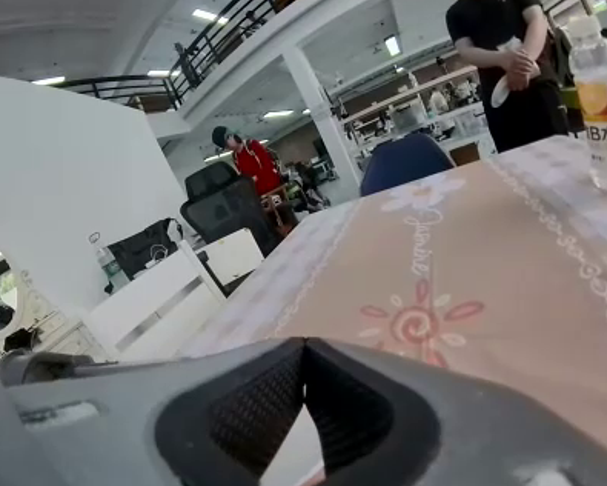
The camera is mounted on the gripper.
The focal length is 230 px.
**In three-dimensional space, how far apart are the point at [301, 79] and the point at [435, 36]?**
My estimate is 241 cm.

**At what distance from the camera does the point at [263, 22] appear?**
I'd say 237 cm.

**Can you tell if the point at [340, 79] is closer to the camera than the point at [323, 219]? (yes/no)**
No.

**what's the gap in depth from the point at [424, 89] to the point at [435, 36]**
Estimated 44 cm.

**Quick check: how far is the point at [206, 140] from the point at [424, 89]?**
~384 cm

**Estimate the camera's range to the point at [301, 79].**
Approximately 245 cm.

**Please report the distance between the lens and the point at [206, 140].**
408 cm.

